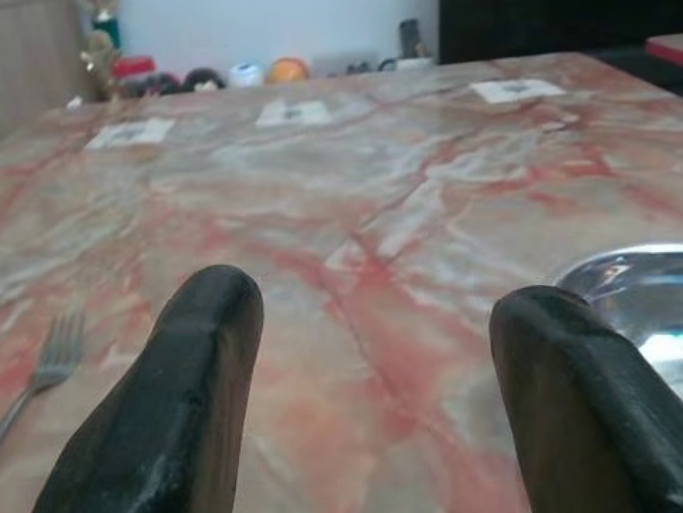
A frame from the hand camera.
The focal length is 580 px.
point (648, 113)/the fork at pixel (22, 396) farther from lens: point (648, 113)
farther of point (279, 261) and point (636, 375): point (279, 261)
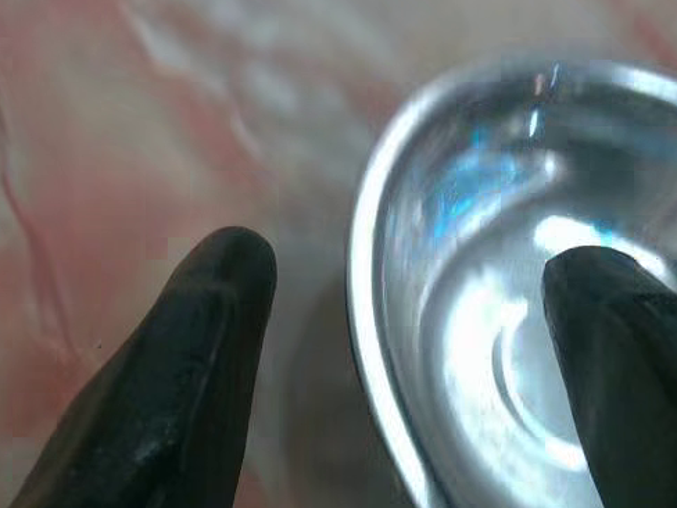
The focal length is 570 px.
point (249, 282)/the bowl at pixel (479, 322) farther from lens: bowl at pixel (479, 322)
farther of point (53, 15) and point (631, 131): point (53, 15)
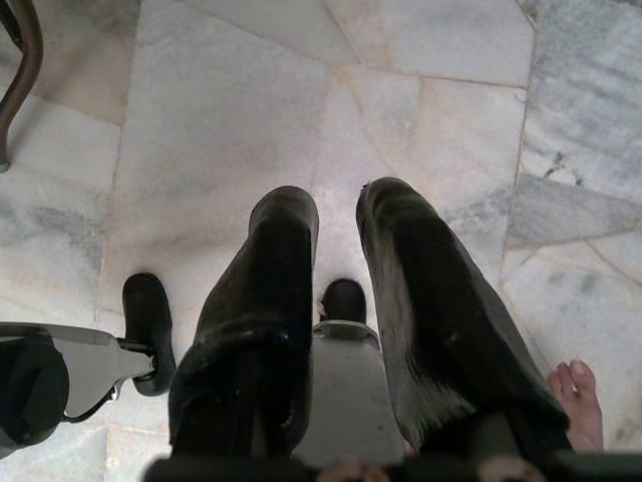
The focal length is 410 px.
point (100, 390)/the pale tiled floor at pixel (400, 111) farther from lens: pale tiled floor at pixel (400, 111)
